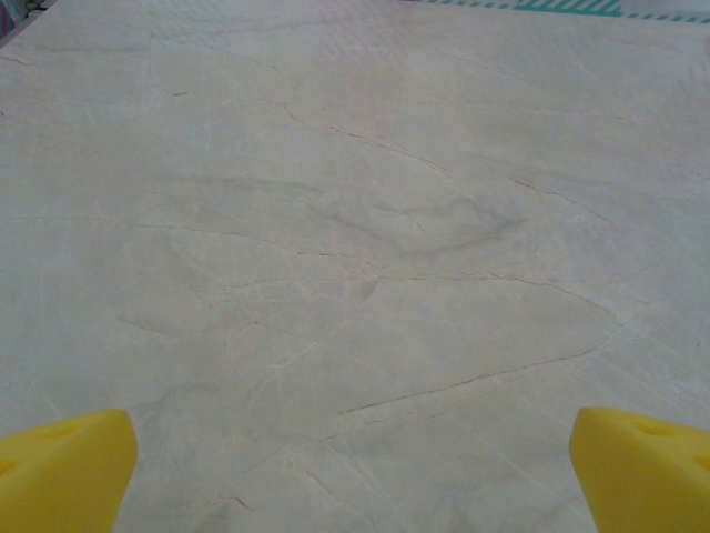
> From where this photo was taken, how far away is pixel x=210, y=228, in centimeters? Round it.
20 cm
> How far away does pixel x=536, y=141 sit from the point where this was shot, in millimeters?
244 mm
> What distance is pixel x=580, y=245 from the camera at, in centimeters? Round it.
20 cm
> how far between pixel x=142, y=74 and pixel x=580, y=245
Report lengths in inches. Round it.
11 in
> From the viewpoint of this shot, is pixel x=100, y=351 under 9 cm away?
no
